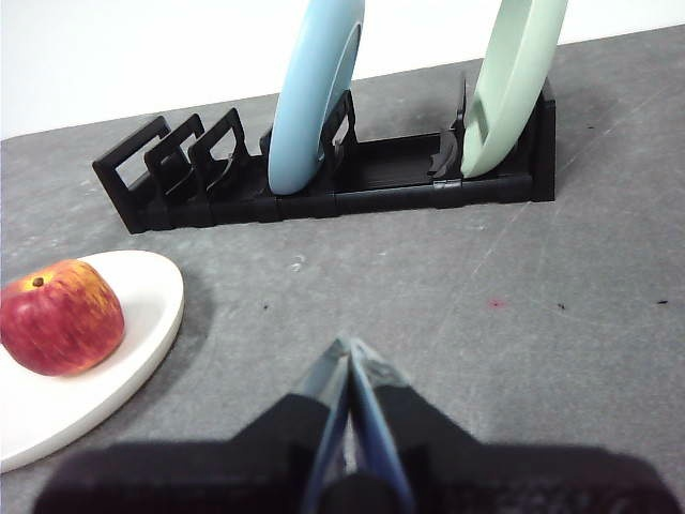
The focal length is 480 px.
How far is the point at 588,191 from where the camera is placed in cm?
37.5

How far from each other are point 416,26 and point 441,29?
3.5cm

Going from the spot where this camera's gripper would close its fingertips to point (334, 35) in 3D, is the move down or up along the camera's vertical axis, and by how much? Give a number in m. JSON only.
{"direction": "up", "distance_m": 0.178}

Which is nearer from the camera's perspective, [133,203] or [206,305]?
[206,305]

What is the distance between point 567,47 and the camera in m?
0.65

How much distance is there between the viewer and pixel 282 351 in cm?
30.7

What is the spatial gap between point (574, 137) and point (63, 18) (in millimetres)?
789

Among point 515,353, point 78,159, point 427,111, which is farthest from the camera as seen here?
point 78,159

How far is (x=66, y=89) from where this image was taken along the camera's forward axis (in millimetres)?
849

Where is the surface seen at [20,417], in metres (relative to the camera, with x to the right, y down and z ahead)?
(-0.210, 0.103, 0.307)

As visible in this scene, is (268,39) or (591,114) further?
(268,39)

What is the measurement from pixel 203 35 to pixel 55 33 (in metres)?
0.26

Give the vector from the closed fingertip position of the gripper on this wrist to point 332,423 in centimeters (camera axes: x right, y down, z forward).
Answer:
(-0.4, 0.7, -3.9)

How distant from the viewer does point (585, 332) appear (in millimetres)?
267

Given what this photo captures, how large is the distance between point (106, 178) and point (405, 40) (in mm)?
463

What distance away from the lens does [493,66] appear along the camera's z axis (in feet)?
1.40

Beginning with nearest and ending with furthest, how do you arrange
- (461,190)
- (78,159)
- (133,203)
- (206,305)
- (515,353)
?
(515,353) < (206,305) < (461,190) < (133,203) < (78,159)

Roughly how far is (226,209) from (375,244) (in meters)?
0.16

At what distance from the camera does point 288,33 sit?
2.382 ft

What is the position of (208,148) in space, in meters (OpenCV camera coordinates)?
(-0.134, -0.101, 0.454)

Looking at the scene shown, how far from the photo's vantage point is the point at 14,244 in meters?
0.53

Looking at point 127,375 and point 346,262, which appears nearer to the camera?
point 127,375

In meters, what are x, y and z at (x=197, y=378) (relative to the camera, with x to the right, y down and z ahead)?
(-0.097, 0.078, 0.305)

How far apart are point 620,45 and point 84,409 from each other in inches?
27.41

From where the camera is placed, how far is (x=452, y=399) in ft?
0.82

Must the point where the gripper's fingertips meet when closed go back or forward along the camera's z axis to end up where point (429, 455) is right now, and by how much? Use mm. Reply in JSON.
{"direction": "back", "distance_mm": 74}

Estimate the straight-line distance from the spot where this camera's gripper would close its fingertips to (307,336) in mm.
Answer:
184
